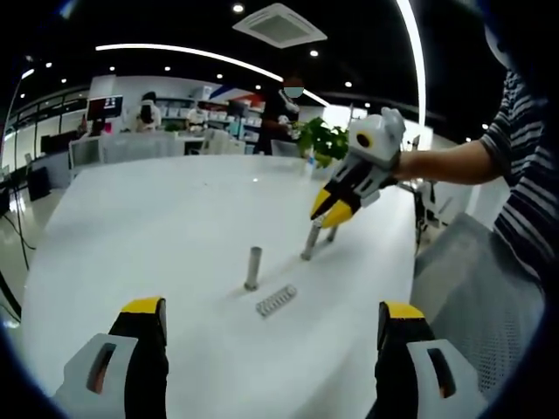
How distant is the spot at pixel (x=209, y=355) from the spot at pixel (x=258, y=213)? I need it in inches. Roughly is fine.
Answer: Around 13 inches
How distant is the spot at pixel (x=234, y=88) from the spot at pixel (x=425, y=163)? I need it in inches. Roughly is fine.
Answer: Around 219 inches
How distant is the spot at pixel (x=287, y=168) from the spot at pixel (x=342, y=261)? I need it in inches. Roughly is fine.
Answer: Around 33 inches
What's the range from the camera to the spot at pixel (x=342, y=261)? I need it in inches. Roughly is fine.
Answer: Around 12 inches
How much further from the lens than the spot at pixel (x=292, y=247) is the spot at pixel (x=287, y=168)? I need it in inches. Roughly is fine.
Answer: Around 29 inches
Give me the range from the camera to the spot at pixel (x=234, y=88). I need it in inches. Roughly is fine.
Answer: Around 168 inches
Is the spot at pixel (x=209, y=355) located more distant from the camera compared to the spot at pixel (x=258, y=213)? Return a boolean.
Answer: False
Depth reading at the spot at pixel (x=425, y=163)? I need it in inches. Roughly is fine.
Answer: Around 9 inches
